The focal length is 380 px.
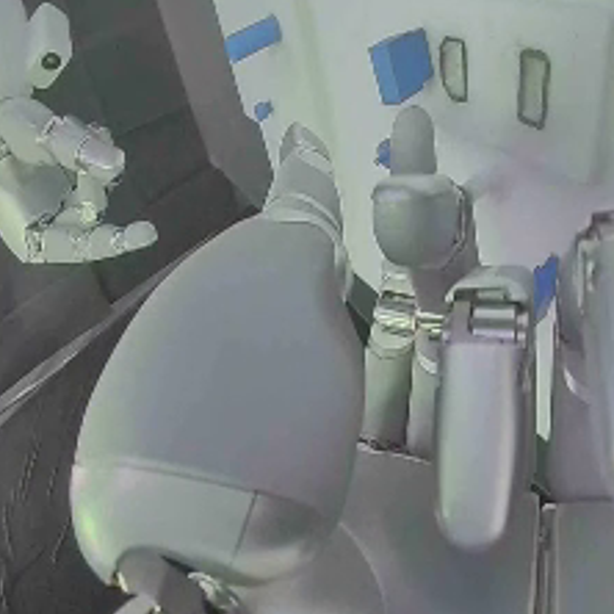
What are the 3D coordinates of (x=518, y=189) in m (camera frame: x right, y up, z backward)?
(0.094, 0.040, -0.145)

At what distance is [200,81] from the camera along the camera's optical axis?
0.526 m

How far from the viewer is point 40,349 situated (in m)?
1.138

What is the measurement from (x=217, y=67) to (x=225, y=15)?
0.150 meters

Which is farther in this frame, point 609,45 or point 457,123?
point 457,123

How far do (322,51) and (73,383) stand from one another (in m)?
1.231

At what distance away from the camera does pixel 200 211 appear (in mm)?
1330

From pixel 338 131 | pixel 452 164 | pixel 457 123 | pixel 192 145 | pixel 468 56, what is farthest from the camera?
pixel 192 145

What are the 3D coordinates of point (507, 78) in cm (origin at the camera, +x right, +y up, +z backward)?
(7.5, 6.7, -11.5)

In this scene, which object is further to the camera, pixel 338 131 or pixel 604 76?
pixel 338 131

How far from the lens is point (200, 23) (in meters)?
0.405

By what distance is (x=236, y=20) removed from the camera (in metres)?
0.279

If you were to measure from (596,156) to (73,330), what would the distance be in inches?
56.52

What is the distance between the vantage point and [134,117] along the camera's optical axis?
39.84 inches

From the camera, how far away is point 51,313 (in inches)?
43.94

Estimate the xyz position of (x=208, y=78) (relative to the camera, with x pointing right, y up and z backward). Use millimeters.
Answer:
(-145, 256, -483)

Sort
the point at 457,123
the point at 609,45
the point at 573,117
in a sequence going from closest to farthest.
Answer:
the point at 609,45
the point at 573,117
the point at 457,123

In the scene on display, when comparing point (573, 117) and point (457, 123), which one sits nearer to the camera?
point (573, 117)

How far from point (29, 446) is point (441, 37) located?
136.9 cm

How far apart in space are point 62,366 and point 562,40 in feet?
4.764

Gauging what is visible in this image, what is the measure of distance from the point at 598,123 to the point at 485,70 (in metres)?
0.047

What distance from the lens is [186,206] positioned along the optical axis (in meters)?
1.283

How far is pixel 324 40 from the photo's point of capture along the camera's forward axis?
0.208 m
